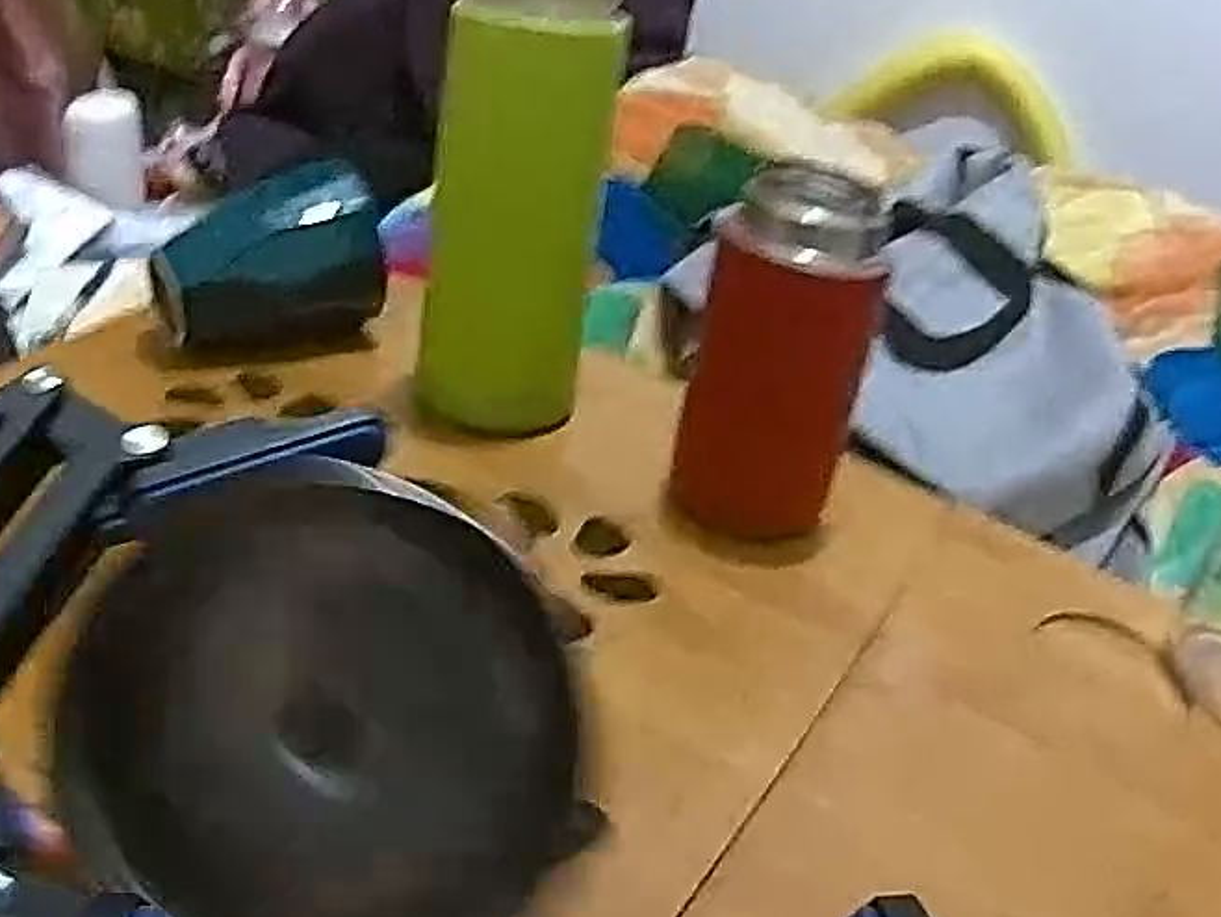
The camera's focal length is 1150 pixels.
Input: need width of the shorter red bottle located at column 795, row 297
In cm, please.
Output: Around 5.5 cm, I'd say.
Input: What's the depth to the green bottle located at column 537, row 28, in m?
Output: 0.346 m from the camera.
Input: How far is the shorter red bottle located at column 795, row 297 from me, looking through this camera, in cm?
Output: 34.8 cm, roughly.
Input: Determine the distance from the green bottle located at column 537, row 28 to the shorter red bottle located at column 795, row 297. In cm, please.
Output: Just about 12.5 cm.
